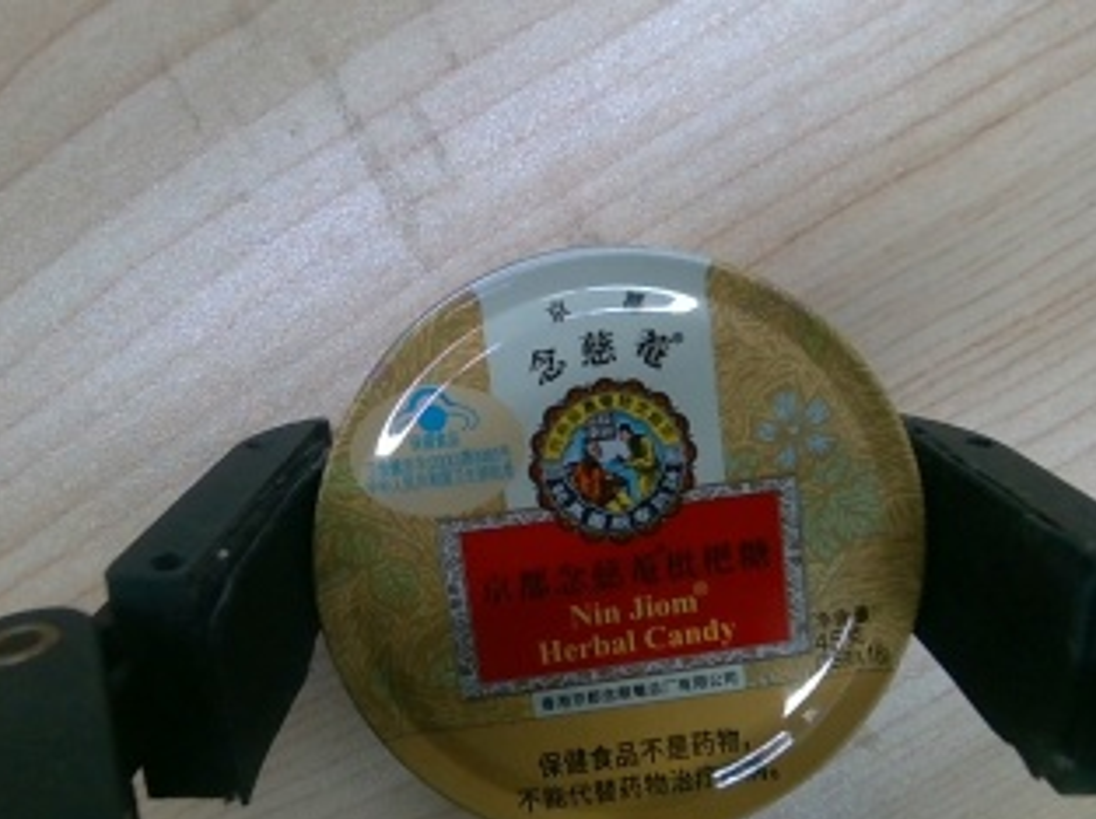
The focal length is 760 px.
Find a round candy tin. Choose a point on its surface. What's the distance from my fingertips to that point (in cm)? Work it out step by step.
Where the fingertips would meet: at (594, 470), depth ≈ 11.4 cm
Round candy tin: at (618, 505), depth ≈ 8.5 cm
Forward = object depth − fingertip depth = 8.5 − 11.4 = -2.9 cm
Right of the fingertips ≈ 0.0 cm
Down from the fingertips ≈ 0.2 cm
Distance = √(forward² + right² + down²) = √((-2.9)² + 0.0² + 0.2²) = 2.9 cm
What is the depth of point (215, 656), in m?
0.062
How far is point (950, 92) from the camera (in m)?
0.107
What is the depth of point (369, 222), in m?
0.106
